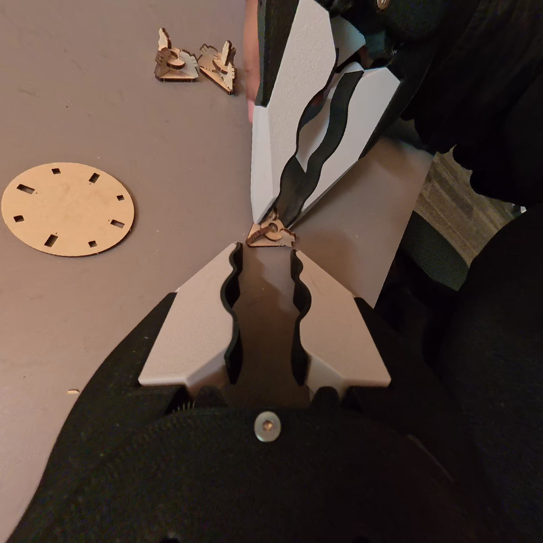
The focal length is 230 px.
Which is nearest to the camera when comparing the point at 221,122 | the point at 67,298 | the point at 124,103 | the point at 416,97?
the point at 67,298

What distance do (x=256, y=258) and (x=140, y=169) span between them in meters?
0.09

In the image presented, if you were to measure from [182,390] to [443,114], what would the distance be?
320 millimetres

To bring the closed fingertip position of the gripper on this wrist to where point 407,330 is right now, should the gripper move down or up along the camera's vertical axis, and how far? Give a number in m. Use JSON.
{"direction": "down", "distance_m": 0.062}

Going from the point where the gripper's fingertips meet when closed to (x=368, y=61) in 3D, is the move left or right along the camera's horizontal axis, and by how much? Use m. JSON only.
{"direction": "right", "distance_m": 0.055}

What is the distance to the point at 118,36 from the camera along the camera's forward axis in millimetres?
158

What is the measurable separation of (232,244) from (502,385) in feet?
0.57

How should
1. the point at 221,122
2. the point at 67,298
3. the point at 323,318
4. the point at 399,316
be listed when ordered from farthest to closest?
the point at 399,316, the point at 221,122, the point at 67,298, the point at 323,318

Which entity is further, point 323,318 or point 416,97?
point 416,97

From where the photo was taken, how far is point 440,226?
5.033 feet

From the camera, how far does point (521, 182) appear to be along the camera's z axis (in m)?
0.24

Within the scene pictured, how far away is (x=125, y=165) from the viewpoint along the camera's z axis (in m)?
0.14

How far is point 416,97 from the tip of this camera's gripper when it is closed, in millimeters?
220

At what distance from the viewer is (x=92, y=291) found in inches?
4.52

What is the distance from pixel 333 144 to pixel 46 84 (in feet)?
0.55

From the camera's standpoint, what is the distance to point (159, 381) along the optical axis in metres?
0.06

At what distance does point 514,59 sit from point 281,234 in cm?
24.9

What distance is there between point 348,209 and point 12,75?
23.5 centimetres

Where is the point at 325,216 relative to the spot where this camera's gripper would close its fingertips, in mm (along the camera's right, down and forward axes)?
(47, -33, 44)

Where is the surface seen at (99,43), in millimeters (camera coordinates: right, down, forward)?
(-114, -151, 150)

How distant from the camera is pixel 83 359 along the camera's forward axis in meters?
0.11

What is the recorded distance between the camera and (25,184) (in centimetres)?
11.2

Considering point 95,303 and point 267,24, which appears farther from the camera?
point 95,303

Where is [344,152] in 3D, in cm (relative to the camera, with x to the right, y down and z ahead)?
(4.3, -7.0, 13.4)

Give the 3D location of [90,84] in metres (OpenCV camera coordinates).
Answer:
(-0.112, -0.116, 0.141)

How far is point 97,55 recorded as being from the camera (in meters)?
0.15

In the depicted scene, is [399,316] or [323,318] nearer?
[323,318]
